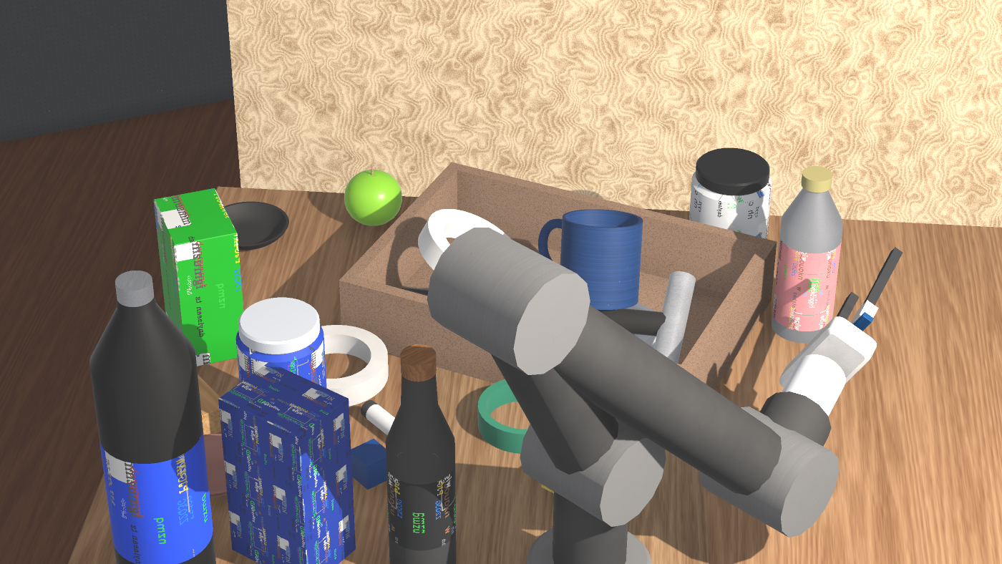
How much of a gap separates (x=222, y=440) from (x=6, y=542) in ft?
5.215

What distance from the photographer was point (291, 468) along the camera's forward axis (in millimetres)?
1755

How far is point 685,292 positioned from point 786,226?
12.3 centimetres

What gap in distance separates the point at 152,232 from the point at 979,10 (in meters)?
2.078

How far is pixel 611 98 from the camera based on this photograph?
2.462 m

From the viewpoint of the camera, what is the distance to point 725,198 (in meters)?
2.171

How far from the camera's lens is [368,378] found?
2045 mm

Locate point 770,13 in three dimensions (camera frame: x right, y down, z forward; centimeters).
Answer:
(31.2, -31.1, 238.1)

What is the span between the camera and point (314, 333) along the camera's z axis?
192.1 centimetres

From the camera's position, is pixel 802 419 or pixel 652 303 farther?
pixel 652 303

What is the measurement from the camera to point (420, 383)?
1725 mm

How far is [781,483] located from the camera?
1.762 m

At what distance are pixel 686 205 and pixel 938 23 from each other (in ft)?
1.249

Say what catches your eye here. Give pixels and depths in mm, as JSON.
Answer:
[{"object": "bottle", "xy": [151, 433], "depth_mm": 1710}, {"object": "mug", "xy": [600, 253], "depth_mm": 2058}]

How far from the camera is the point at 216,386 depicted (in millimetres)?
2074

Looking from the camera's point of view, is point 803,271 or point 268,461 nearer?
point 268,461

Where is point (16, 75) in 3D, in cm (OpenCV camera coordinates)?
(-99.8, -42.5, 423.7)
